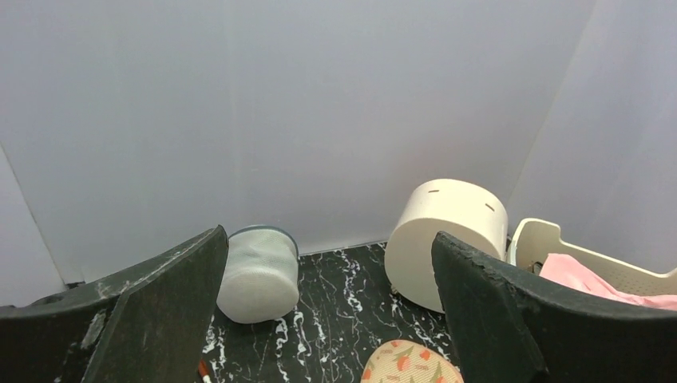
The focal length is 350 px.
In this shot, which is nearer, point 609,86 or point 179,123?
point 179,123

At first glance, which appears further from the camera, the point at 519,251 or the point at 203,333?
the point at 519,251

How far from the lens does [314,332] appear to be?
0.69 metres

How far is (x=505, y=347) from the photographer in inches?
3.29

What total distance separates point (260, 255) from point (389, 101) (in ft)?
1.42

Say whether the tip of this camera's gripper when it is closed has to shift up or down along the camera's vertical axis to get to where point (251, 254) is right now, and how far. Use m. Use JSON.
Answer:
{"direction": "down", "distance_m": 0.094}

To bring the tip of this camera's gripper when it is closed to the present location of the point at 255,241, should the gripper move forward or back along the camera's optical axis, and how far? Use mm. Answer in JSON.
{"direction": "forward", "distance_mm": 529}

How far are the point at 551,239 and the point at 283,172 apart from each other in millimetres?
608

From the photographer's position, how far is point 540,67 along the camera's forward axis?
0.84 m

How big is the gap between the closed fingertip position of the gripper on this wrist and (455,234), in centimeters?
53.3

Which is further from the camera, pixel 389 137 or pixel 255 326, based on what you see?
pixel 389 137

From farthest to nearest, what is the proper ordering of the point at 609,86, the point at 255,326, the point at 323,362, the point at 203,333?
the point at 609,86 → the point at 255,326 → the point at 323,362 → the point at 203,333

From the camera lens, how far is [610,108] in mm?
771

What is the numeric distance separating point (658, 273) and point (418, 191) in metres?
0.52

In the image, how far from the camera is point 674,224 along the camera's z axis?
2.240 feet

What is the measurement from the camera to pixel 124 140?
632 mm

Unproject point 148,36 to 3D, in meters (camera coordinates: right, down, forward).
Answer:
(-0.302, -0.261, 0.563)

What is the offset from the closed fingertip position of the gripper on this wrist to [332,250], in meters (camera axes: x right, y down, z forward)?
(0.002, 0.127, 0.749)

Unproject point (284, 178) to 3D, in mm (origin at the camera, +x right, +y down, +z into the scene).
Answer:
(-108, -37, 782)

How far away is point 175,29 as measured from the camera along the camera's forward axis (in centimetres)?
57.1

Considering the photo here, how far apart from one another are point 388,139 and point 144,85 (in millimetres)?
515

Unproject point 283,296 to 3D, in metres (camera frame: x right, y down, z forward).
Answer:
(-0.091, 0.187, 0.635)

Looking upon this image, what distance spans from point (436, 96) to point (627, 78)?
402 millimetres

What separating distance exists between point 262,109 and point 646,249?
0.86 m

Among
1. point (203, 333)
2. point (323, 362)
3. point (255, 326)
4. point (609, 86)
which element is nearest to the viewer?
point (203, 333)

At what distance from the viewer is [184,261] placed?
0.354ft

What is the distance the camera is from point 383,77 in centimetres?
73.4
